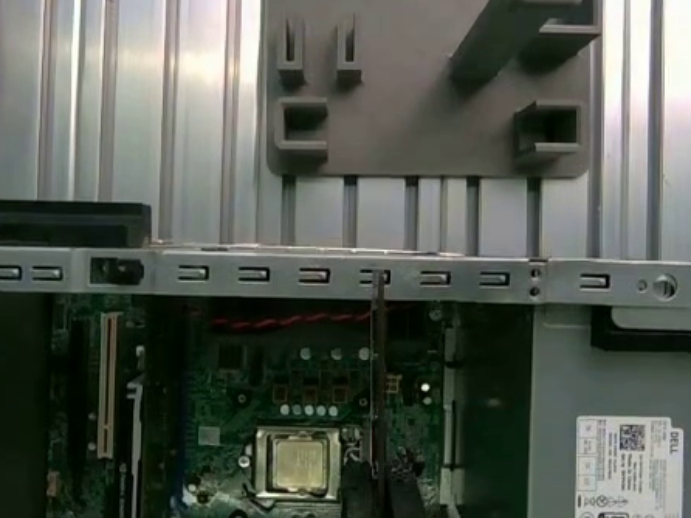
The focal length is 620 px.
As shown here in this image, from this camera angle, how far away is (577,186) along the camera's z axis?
0.40 meters

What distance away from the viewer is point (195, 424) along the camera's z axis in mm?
380

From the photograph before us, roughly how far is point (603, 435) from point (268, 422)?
0.20 metres

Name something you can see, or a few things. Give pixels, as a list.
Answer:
- ram (378, 376)

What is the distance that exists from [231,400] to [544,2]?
0.912 feet

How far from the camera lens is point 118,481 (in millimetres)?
310

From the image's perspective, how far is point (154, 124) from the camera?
1.275 ft

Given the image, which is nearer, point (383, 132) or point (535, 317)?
point (535, 317)

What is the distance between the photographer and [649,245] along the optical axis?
397 millimetres

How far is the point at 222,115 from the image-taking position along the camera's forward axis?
39.0 centimetres

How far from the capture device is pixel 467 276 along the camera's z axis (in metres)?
0.23

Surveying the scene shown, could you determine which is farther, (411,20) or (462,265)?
(411,20)

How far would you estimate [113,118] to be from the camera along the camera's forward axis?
15.26 inches

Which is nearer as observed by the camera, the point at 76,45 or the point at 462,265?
the point at 462,265

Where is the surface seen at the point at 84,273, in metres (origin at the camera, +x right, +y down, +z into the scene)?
(-0.095, 0.005, 0.222)

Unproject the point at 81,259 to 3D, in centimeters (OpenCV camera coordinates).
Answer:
(-9.6, 0.0, 22.2)

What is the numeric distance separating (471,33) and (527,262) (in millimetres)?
160

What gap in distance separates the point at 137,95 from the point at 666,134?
0.34m
